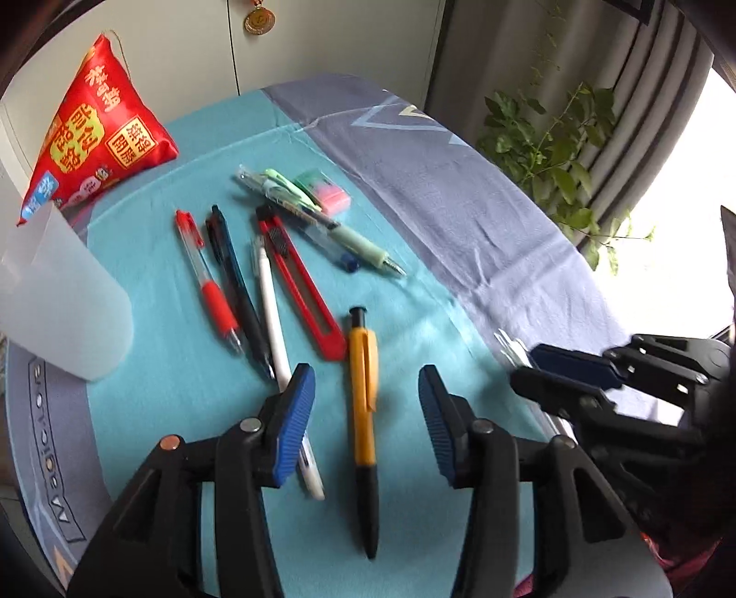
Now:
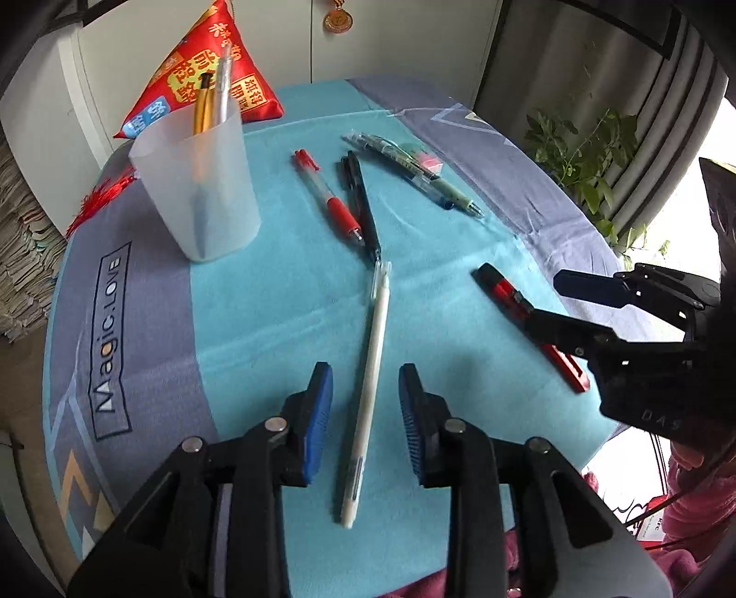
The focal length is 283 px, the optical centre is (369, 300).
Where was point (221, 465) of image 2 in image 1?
on the gripper
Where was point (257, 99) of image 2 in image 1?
[144, 145]
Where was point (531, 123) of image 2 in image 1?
[489, 105]
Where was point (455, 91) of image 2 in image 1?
[404, 79]
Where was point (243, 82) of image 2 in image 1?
[124, 130]
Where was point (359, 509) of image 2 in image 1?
out of view
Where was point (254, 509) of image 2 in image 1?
on the gripper
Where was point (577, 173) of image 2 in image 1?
[547, 160]
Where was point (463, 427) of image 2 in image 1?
on the gripper
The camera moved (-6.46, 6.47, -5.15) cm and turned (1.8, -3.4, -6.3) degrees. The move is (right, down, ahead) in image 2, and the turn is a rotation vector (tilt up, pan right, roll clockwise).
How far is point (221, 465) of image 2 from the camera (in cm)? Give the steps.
In image 1: it moves with the camera, so can't triangulate
Estimated depth ≈ 6.0 cm
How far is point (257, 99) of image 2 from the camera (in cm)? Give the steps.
In image 1: (144, 145)
Lens distortion: too large to triangulate
Estimated depth ≈ 25.5 cm
